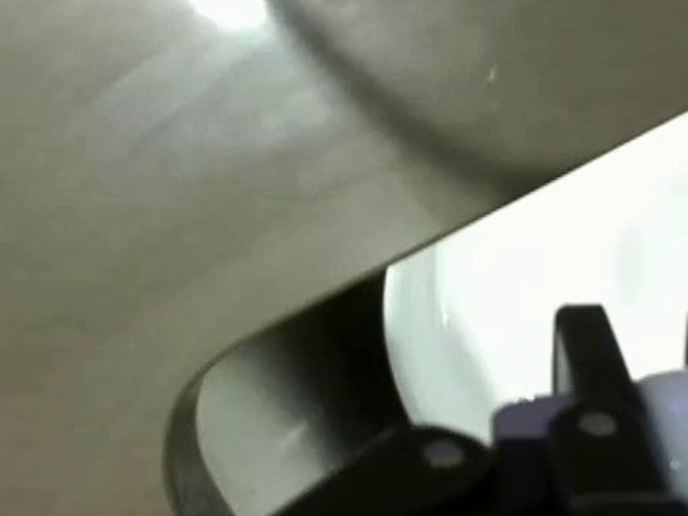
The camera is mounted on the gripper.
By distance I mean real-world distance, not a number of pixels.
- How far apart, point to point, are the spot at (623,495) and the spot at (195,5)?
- Somewhere around 127 millimeters.
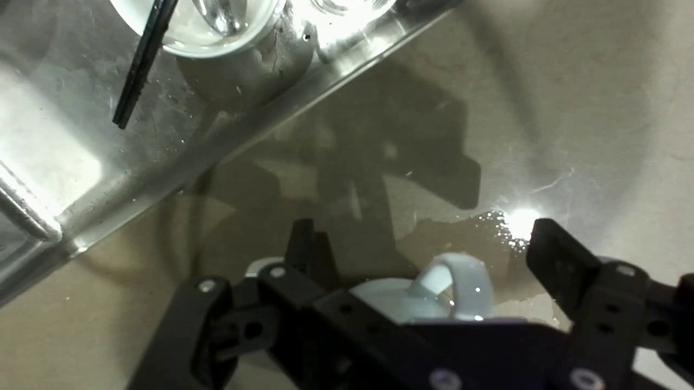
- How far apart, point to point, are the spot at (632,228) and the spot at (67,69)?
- Somewhere around 405 millimeters.
